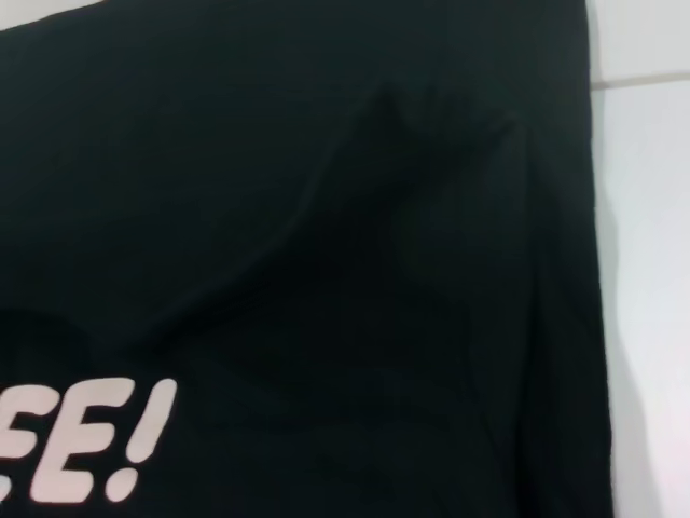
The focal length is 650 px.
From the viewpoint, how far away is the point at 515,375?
0.771ft

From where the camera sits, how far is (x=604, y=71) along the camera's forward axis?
0.31 m

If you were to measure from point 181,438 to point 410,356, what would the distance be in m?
0.10

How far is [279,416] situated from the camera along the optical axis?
0.833 ft

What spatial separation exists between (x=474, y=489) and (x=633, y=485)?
49mm

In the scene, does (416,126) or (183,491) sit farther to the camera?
(416,126)

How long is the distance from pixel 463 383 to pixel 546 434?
33 mm

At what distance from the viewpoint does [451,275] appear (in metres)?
0.27

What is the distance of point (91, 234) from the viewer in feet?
1.15

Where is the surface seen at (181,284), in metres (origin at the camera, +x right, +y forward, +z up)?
(-0.081, 0.311, -0.011)

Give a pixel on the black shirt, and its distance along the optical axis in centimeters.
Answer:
(323, 216), 29.3 centimeters

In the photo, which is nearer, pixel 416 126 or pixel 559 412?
pixel 559 412

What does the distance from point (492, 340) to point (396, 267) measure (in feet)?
0.18

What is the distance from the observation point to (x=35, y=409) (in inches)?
11.66

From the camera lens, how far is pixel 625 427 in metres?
0.21

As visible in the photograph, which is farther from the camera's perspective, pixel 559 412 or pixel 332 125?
pixel 332 125

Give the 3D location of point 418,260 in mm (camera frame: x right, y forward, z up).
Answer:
(29, 277, 0)

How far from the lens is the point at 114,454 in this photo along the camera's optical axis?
26.8 centimetres
